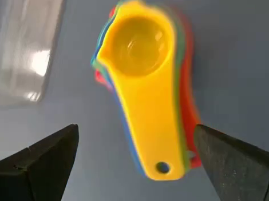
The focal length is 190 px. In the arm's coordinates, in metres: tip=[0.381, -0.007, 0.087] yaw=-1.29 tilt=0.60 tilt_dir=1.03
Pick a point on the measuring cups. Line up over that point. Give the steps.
Measuring cups: at (144, 81)
Going straight down, the gripper lands at: (150, 129)
Error right in the picture ≈ -0.002 m
Error up in the picture ≈ 0.034 m
Picture right, in the arm's axes = (cos(yaw), sin(yaw)) = (cos(-1.29), sin(-1.29)) = (0.277, -0.961)
Picture up, in the arm's axes = (-sin(yaw), cos(yaw)) = (0.961, 0.277)
Move = error right × picture right + error up × picture up = -0.002 × (0.277, -0.961) + 0.034 × (0.961, 0.277) = (0.032, 0.011) m
Goal = tip + move = (0.381, -0.007) + (0.032, 0.011) = (0.413, 0.004) m
Length of the move = √(0.032² + 0.011²) = 0.034 m
Already lined up (within 0.02 m)? 0.034 ≥ 0.02, so no
